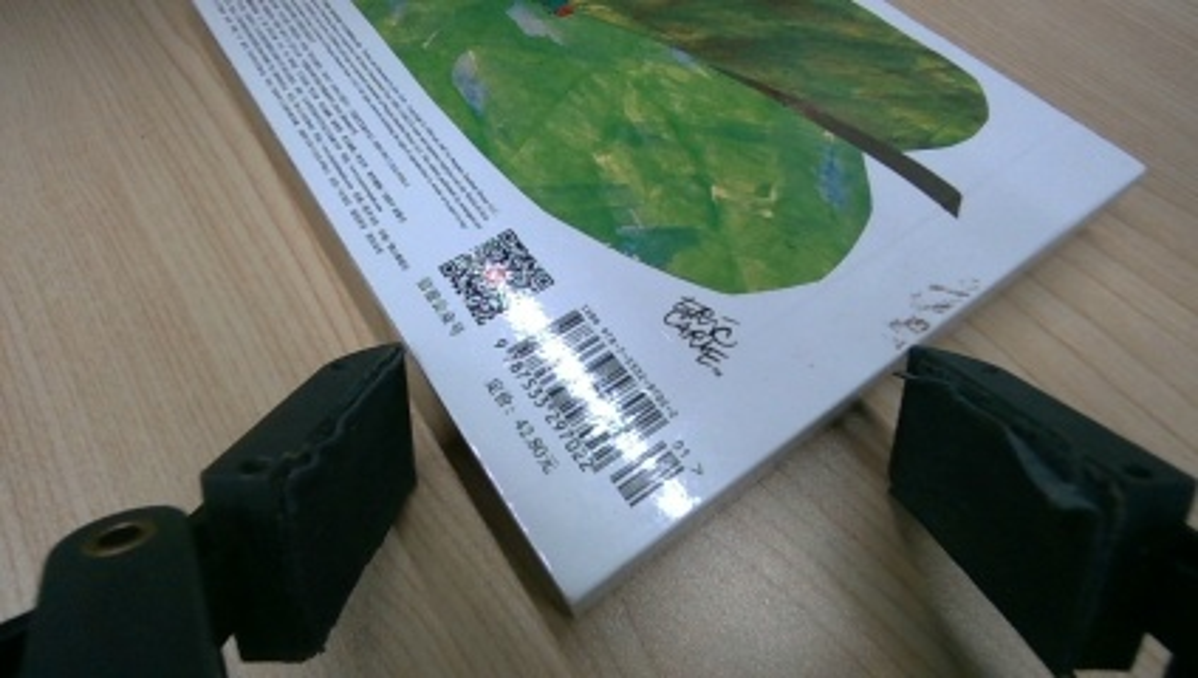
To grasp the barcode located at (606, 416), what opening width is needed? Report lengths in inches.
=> Approximately 0.5 in.
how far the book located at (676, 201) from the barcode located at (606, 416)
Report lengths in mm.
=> Straight line: 37 mm.
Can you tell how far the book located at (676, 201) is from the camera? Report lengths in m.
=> About 0.097 m from the camera.
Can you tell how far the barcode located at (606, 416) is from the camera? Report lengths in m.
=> That's 0.081 m.
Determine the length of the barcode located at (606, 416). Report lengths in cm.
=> I make the barcode located at (606, 416) about 2.1 cm.
